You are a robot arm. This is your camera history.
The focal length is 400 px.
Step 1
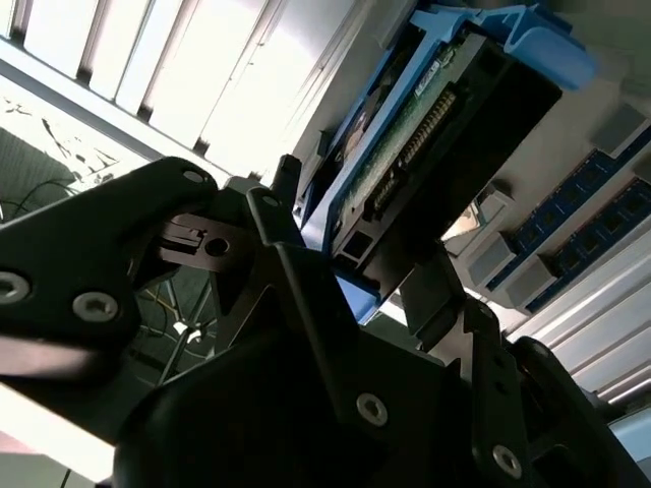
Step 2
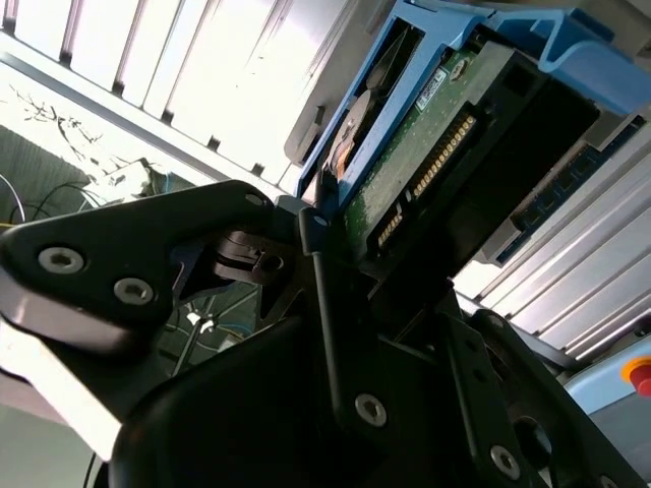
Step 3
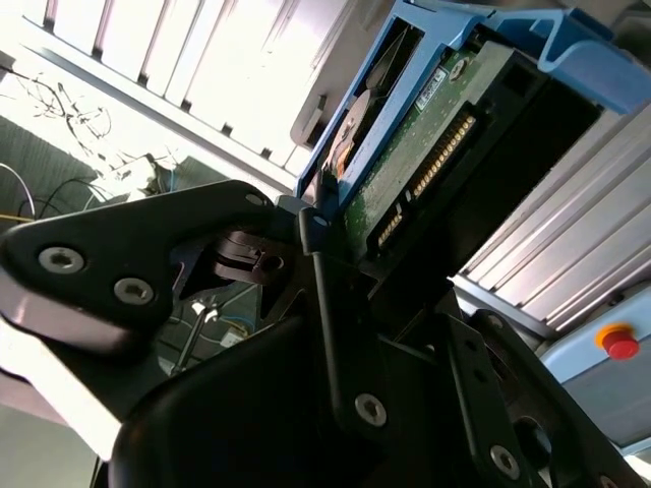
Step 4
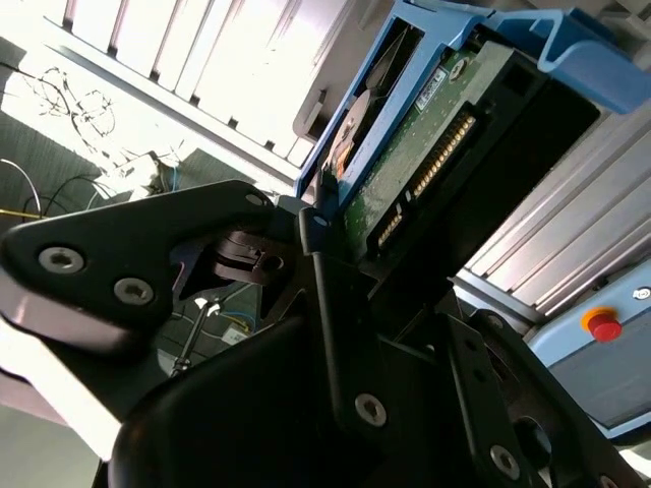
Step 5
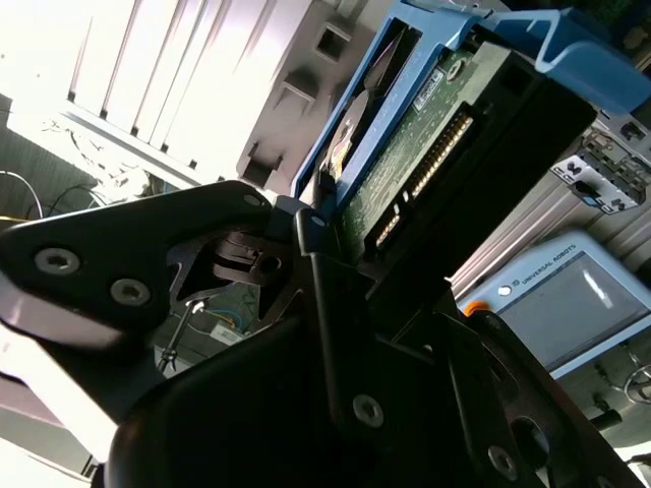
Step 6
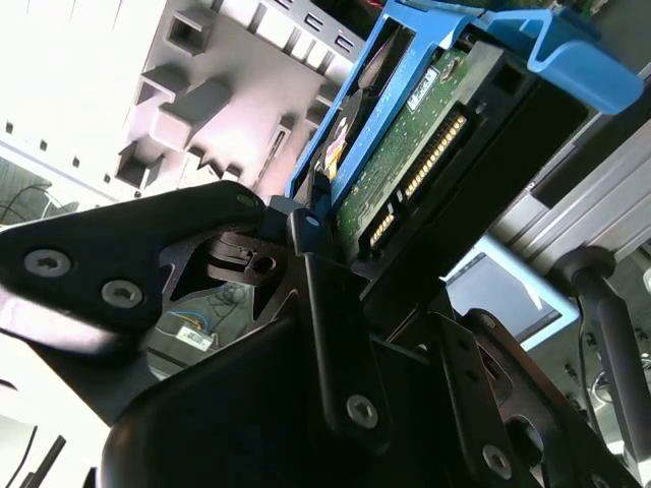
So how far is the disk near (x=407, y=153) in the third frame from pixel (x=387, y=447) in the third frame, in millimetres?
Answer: 82
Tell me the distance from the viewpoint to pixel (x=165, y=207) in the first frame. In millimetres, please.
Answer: 90
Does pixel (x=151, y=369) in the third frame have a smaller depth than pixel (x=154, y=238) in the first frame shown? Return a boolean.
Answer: true
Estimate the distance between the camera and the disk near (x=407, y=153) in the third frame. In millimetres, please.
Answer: 118
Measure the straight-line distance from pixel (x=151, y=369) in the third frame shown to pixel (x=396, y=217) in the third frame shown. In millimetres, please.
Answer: 71
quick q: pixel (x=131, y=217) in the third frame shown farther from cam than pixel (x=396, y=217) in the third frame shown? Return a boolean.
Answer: false
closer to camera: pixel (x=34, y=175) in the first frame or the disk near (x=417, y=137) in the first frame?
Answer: disk near (x=417, y=137) in the first frame
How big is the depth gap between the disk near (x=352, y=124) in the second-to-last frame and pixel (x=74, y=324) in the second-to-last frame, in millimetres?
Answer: 111
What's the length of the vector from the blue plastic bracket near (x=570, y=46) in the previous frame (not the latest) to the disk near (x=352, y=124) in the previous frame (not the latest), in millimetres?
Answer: 108
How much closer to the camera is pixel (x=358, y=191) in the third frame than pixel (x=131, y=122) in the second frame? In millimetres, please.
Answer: 170
